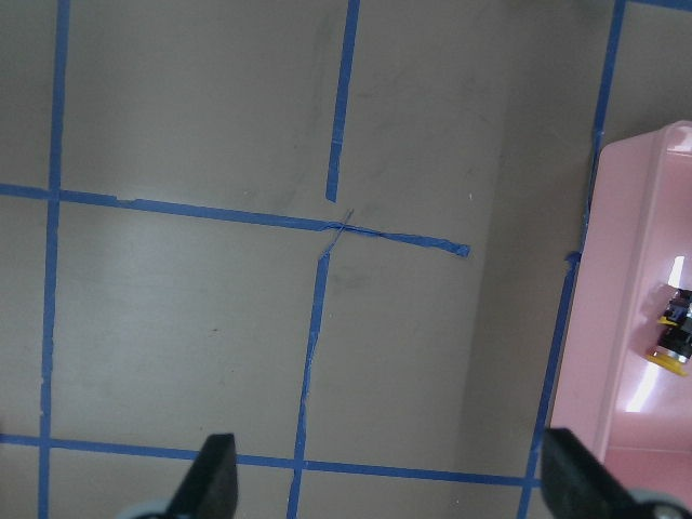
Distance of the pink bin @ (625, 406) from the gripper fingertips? 0.446 metres.
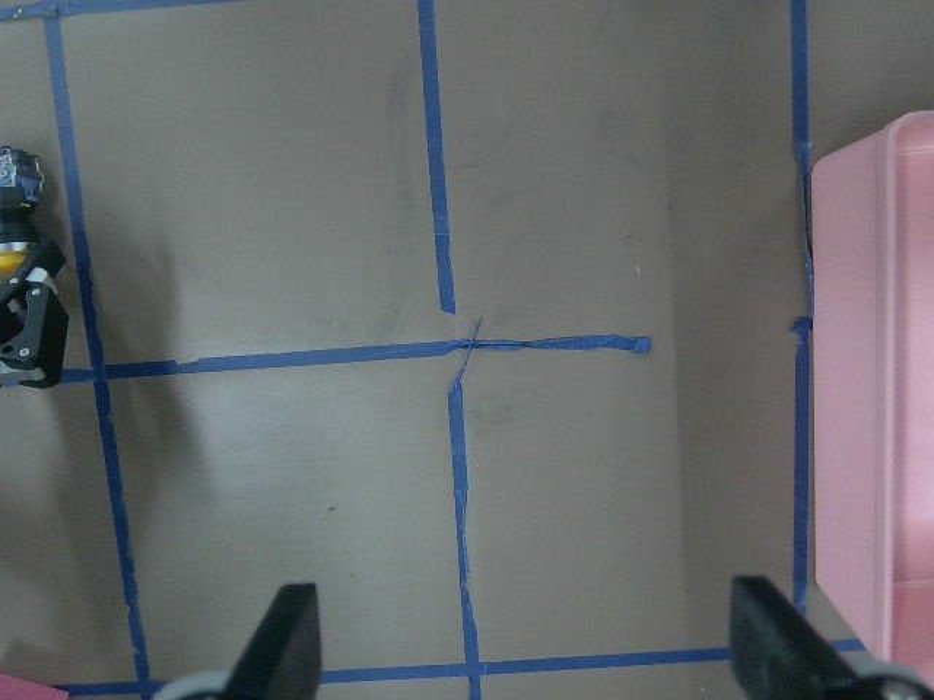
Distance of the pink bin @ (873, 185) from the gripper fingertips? 0.322 metres.
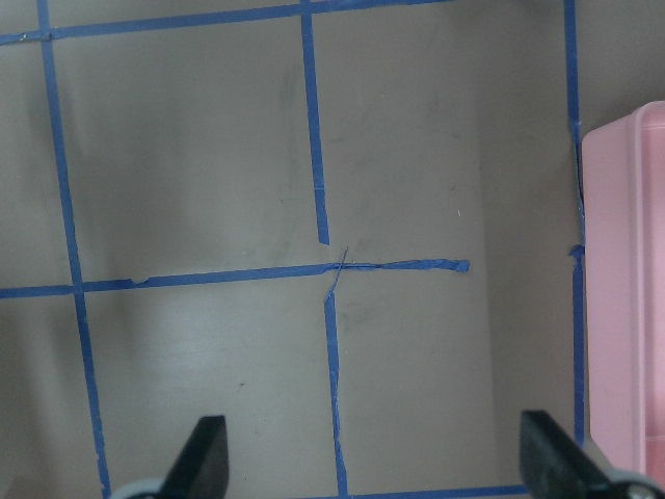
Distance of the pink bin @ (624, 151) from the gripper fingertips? 0.318 metres.
